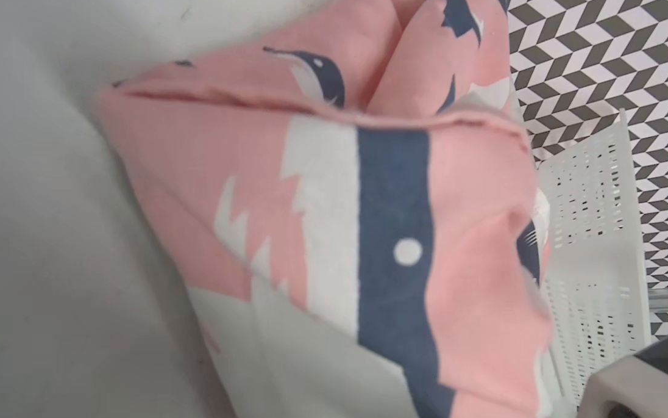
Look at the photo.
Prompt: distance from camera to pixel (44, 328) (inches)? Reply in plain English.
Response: The depth is 2.9 in.

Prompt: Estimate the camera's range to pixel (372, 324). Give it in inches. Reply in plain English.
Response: It's about 3.0 in away.

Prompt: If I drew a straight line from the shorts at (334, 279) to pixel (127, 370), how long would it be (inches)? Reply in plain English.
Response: Estimated: 2.1 in.

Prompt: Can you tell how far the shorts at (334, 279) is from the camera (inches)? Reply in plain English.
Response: Close to 3.0 in.

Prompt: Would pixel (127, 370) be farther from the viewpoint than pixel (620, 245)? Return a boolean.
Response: false

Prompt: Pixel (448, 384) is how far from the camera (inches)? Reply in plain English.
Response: Somewhere near 3.2 in.

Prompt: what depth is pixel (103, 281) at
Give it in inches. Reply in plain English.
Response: Pixel (103, 281) sits about 3.4 in away.

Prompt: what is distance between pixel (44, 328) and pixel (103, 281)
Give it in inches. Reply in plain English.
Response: Approximately 0.6 in.

